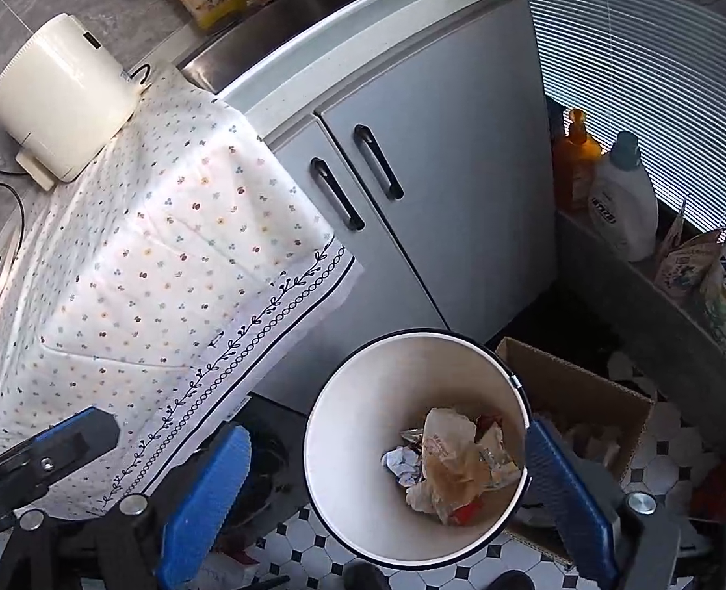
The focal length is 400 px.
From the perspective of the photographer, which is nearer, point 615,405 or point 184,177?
point 184,177

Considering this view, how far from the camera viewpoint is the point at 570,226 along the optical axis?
2.441ft

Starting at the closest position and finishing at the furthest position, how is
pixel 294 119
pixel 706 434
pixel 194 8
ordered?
pixel 294 119
pixel 194 8
pixel 706 434

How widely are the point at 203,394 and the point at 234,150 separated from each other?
339 mm

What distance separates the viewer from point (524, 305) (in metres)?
0.97

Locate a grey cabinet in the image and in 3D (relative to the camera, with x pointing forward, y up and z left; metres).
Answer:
(437, 180), at (0.531, 0.158, -0.102)

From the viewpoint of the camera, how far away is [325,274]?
509mm

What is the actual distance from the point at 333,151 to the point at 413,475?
44.2cm

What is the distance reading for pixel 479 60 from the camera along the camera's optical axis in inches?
16.70

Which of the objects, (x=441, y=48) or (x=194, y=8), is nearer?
(x=441, y=48)

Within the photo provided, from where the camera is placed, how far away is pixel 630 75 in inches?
18.46

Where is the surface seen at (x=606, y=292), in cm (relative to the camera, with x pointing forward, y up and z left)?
(79.2, 1.1, -55.2)

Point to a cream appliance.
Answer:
[60,96]

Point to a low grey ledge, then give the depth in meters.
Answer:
[704, 375], 0.584 meters

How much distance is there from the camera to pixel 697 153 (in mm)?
445

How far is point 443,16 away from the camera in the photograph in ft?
1.15

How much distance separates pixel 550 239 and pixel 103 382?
2.852 ft

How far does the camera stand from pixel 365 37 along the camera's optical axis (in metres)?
0.34

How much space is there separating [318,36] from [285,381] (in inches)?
20.23

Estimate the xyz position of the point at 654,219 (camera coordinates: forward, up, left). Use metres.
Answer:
(0.544, 0.137, -0.497)

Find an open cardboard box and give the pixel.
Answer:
[580, 388]

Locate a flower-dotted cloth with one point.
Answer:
(171,258)
